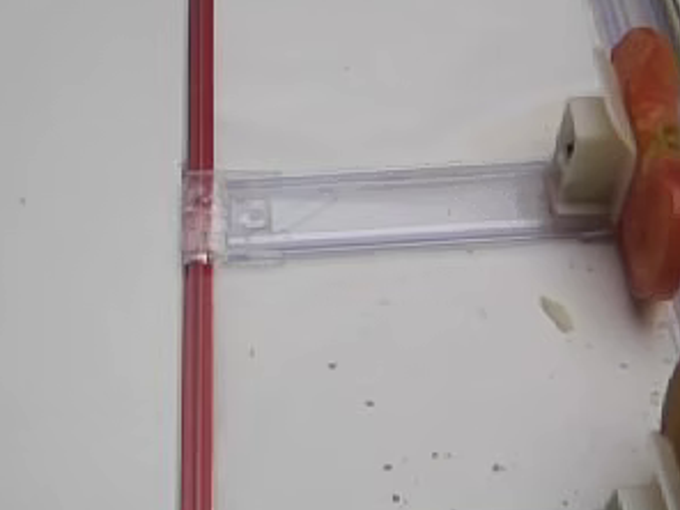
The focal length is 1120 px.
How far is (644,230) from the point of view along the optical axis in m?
0.364

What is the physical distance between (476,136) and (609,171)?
2.54 inches

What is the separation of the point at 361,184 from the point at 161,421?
0.117 meters

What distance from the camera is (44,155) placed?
1.401 ft

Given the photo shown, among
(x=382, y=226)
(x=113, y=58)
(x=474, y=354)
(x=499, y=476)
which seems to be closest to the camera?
(x=499, y=476)

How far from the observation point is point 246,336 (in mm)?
380

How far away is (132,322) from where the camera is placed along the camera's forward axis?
0.384 meters

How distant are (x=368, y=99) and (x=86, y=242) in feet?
0.403

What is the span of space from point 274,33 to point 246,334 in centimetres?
14.3

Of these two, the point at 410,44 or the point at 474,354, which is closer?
the point at 474,354

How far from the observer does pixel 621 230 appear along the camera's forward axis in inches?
15.29

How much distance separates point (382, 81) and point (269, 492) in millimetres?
178

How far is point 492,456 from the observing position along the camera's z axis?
1.162ft

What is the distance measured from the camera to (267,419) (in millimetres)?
362

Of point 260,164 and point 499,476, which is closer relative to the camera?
point 499,476

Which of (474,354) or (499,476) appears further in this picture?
(474,354)

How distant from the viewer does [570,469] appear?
0.352 meters

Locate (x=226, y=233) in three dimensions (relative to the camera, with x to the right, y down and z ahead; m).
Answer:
(-0.041, -0.008, 0.405)

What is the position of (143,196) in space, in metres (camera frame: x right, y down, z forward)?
(-0.073, -0.022, 0.416)

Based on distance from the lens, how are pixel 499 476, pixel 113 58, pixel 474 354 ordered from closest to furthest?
pixel 499 476 → pixel 474 354 → pixel 113 58

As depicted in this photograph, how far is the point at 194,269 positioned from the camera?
0.396 m

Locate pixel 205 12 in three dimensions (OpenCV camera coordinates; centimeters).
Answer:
(-5.6, -10.1, 47.0)

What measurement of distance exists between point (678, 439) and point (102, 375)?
0.600ft
